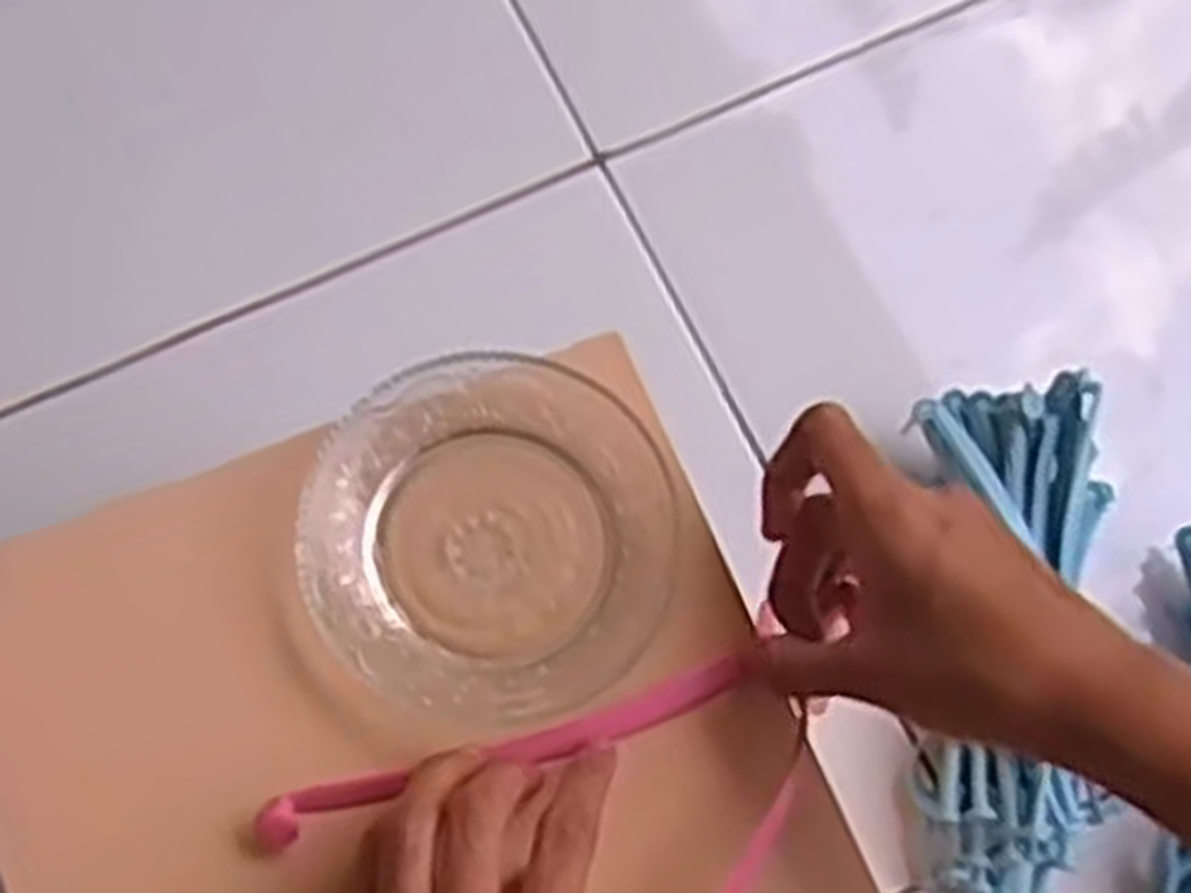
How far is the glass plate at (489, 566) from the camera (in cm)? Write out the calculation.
Edge pixels: (293, 545), (681, 542)
Actual size ≈ 12.1 cm
Size in the image = √((681 - 293)² + (545 - 542)²) = 388 px
Focal length ≈ 1440 px
Depth = focal length × actual size / size in the image = 1440 × 12.1 / 388 = 44.9 cm
